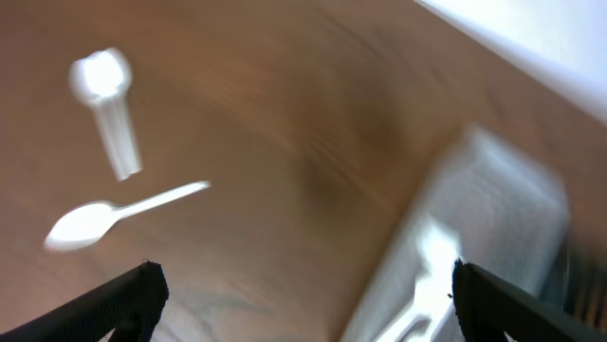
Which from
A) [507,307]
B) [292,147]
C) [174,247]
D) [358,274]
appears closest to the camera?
[507,307]

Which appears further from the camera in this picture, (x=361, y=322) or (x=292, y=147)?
(x=292, y=147)

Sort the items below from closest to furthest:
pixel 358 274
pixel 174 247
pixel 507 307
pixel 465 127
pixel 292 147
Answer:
1. pixel 507 307
2. pixel 174 247
3. pixel 358 274
4. pixel 292 147
5. pixel 465 127

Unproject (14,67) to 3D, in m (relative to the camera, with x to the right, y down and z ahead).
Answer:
(-0.370, -0.131, 0.388)

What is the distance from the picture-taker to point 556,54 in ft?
1.545

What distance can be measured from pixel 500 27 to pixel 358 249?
0.413 m

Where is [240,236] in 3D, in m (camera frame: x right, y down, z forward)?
(-0.080, 0.079, 0.377)

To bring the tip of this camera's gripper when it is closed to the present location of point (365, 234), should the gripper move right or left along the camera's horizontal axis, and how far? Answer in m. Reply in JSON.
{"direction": "right", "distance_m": 0.079}

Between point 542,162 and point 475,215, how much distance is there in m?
0.154

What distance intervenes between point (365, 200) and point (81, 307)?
0.371 m

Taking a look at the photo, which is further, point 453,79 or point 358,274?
point 453,79

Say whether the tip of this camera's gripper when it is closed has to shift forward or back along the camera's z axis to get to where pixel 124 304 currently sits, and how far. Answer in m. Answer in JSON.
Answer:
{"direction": "back", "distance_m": 0.017}

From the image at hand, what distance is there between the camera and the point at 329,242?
392 millimetres

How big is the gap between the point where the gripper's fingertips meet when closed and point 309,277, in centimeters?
29.7

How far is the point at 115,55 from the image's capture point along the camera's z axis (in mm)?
413

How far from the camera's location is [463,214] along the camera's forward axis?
0.429 m

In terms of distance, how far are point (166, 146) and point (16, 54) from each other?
228 millimetres

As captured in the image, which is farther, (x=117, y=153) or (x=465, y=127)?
(x=465, y=127)

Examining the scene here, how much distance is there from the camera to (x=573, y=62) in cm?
46.8

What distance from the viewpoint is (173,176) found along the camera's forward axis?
38.4 cm

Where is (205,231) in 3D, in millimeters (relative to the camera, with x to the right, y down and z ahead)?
(-122, 72, 373)

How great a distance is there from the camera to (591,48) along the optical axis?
44.9 cm

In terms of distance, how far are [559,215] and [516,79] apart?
22.7 cm

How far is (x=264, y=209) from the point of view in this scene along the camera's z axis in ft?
1.280

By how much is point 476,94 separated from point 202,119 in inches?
16.57

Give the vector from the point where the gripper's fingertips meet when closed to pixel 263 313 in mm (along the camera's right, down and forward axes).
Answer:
(-49, 131, 263)

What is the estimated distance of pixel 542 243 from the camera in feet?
1.428
